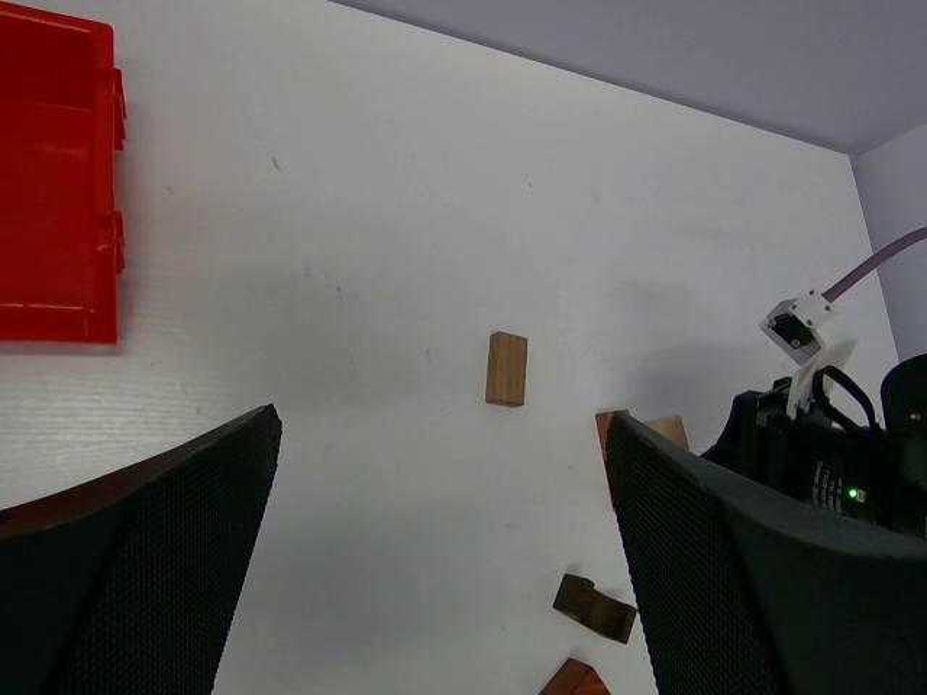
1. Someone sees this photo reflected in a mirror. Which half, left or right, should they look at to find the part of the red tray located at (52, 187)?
right
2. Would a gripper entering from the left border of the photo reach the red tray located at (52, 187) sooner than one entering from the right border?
yes
